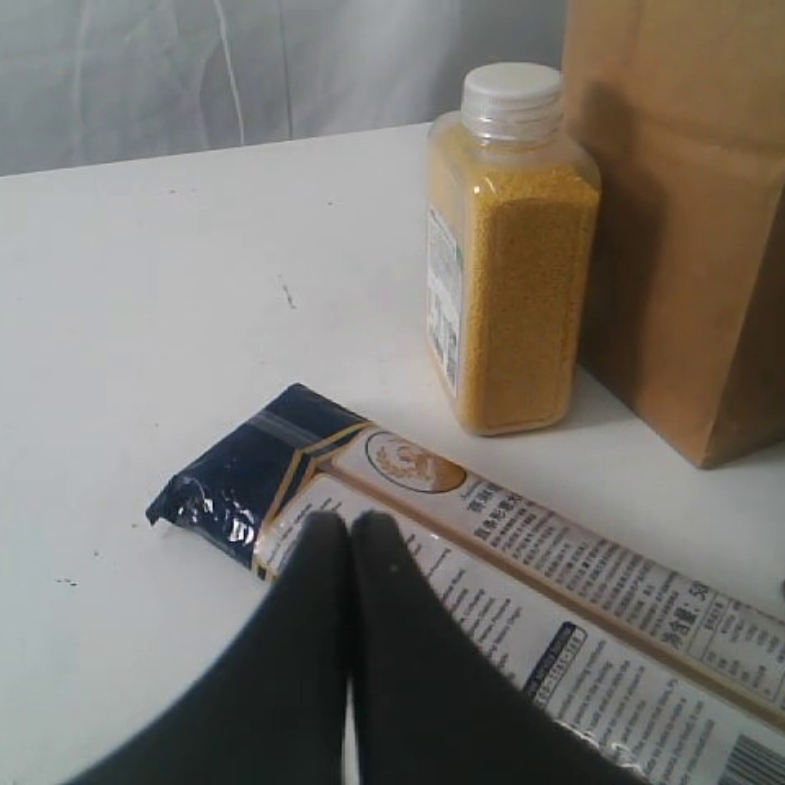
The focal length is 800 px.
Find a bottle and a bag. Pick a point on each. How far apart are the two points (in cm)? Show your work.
Bottle: pixel (514, 188), depth ≈ 30.2 cm
Bag: pixel (718, 110), depth ≈ 27.9 cm
Gap in the image plane ≈ 6.8 cm
Depth gap = 30.2 − 27.9 = 2.3 cm
Total distance = √(gap in the image plane² + depth gap²) = √(6.8² + 2.3²) = 7.2 cm
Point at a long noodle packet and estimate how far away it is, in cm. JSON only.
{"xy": [689, 686], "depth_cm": 24.0}
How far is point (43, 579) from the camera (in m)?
0.327
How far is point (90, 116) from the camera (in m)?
0.739
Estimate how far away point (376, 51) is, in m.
0.729
